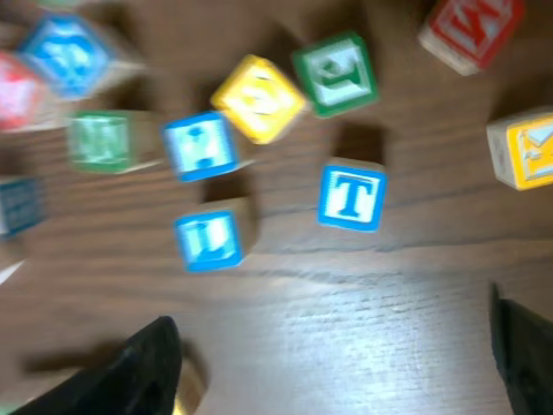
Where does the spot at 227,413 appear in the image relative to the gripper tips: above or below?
Below.

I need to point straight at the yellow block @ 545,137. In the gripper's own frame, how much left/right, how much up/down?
Right 9.9 centimeters / up 2.9 centimeters.

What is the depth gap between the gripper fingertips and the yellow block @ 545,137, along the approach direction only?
Approx. 9.5 centimeters.

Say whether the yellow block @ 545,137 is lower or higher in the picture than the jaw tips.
Higher.

